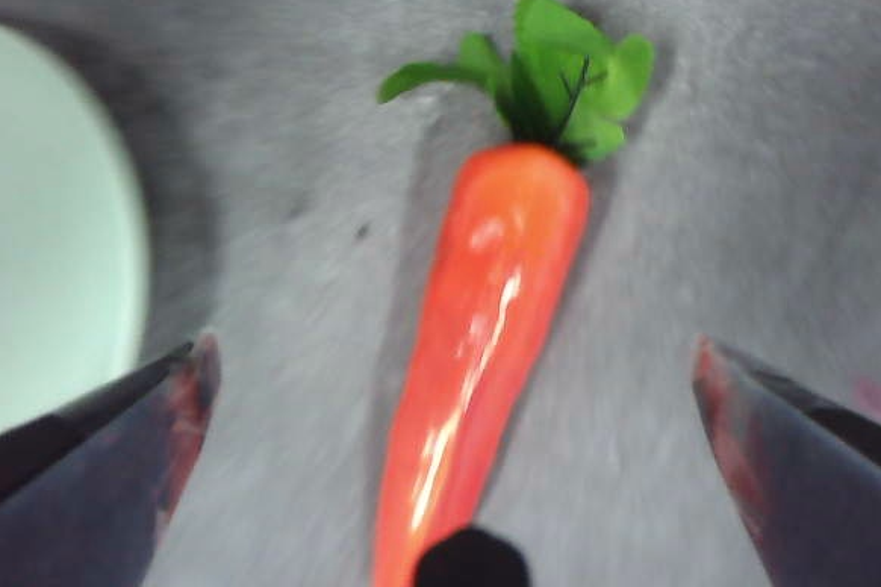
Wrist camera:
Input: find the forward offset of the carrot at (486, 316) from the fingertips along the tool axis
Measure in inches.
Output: It's 1.8 inches.
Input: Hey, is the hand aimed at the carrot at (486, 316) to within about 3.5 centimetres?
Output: yes
